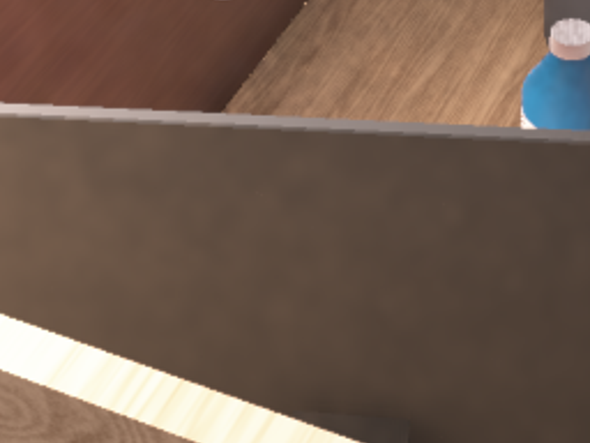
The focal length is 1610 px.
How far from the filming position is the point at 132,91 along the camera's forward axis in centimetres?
121.2

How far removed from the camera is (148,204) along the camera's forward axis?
26.55 inches

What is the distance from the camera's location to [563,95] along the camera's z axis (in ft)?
3.705

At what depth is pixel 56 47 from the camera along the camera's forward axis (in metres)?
1.092

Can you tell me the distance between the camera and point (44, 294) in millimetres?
725

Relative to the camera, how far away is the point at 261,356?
73.4cm

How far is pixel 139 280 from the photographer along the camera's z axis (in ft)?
2.327

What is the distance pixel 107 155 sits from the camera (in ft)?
2.158
